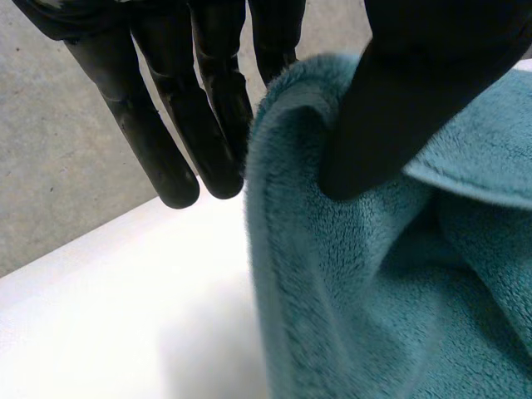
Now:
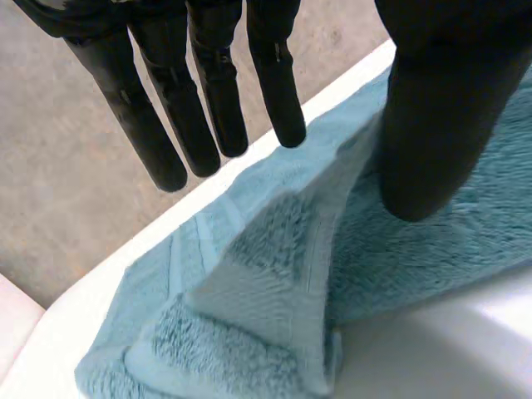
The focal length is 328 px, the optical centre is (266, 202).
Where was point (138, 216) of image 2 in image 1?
[2, 261]
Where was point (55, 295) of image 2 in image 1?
out of view
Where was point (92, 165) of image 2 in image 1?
out of view
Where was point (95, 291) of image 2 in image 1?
out of view
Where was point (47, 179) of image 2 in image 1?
out of view
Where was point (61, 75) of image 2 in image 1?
out of view
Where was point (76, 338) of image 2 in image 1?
out of view
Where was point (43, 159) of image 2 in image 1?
out of view
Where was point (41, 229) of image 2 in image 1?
out of view
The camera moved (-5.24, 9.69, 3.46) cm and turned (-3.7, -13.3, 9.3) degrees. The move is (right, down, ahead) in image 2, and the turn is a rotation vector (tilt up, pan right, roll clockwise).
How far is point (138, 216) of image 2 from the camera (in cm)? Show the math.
Same point in image 1: (2, 261)
Lens distortion: small
With the camera's turn undone = (2, 261) rotated by (3.7, 13.3, -9.3) degrees = (120, 263)
Parallax in y = 263 - 216 = 47 px
Pixels from centre = 263 - 202 = 61 px
Depth = (focal length * move down - pixels from centre * move ahead) / parallax = (328 * 9.69 - 61 * 3.46) / 47 = (3178.32 - 211.06) / 47 = 2967.26 / 47 = 63.1 cm
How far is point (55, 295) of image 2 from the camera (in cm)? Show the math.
Same point in image 1: out of view, so can't triangulate
Depth by eye ≈ 59.6 cm
